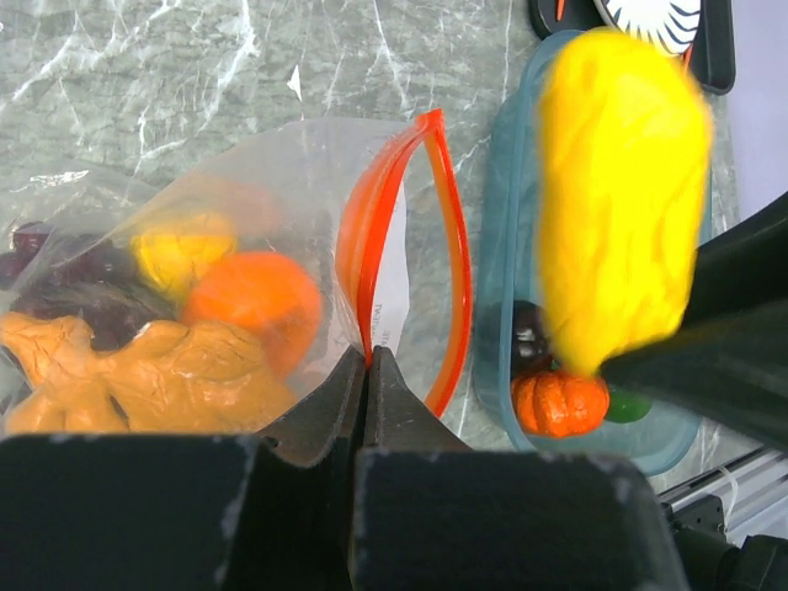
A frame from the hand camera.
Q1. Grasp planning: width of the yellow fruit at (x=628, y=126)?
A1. 47 mm

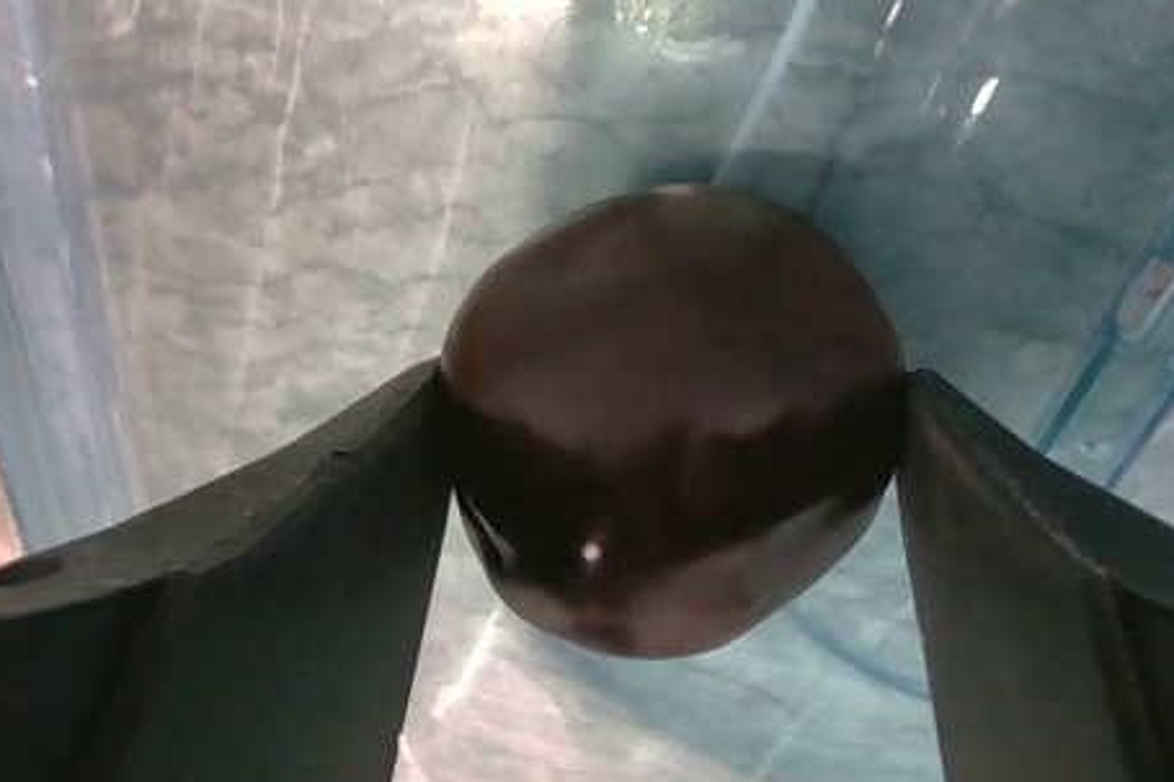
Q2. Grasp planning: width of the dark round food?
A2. 62 mm

